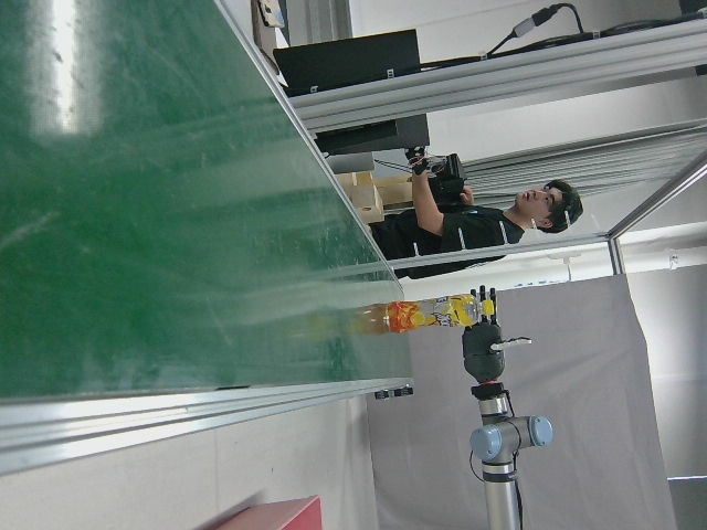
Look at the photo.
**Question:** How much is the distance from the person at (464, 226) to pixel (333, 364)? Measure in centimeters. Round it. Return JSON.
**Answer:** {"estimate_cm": 159}

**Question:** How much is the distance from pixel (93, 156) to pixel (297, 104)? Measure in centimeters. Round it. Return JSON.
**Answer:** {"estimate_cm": 58}

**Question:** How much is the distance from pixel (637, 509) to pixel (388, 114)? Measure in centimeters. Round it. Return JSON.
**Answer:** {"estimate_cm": 151}

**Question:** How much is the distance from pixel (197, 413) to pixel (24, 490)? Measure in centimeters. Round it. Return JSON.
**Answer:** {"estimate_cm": 25}

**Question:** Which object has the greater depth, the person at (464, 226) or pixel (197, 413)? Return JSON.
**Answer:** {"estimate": "person at (464, 226)"}

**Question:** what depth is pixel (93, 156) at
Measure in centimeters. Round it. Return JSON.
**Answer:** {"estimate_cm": 18}

